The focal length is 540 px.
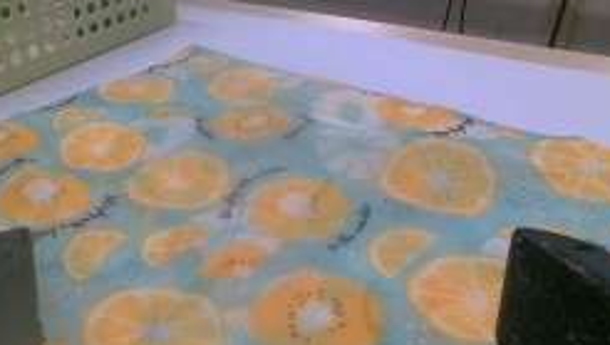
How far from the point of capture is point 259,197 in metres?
0.254

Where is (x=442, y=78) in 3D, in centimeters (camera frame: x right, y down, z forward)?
(9.0, -6.2, 38.8)

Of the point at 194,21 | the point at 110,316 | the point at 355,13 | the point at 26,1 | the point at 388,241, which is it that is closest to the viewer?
the point at 110,316

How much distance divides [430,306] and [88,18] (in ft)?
1.118

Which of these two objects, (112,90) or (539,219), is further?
(112,90)

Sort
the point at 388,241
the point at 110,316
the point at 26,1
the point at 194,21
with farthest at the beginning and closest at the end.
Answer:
the point at 194,21, the point at 26,1, the point at 388,241, the point at 110,316

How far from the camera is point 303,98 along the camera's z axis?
13.57 inches

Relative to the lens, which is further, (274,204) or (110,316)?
(274,204)

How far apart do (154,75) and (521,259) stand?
336 mm

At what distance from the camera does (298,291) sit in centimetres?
20.3

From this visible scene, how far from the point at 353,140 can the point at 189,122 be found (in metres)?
0.096

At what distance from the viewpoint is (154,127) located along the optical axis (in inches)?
12.25

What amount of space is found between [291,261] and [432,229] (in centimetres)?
6.3

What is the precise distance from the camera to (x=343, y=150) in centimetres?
29.1

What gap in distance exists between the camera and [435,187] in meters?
0.266

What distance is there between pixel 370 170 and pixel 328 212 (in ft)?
0.138

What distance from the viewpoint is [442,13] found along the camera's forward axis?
1581mm

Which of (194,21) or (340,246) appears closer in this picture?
(340,246)

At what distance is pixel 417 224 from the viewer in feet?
0.790

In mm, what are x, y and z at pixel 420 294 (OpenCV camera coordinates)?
(42, 45, 205)

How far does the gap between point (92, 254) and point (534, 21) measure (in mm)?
1507

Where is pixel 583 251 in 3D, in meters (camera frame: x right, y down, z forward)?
(0.038, 0.011, 0.080)

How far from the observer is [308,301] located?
199mm
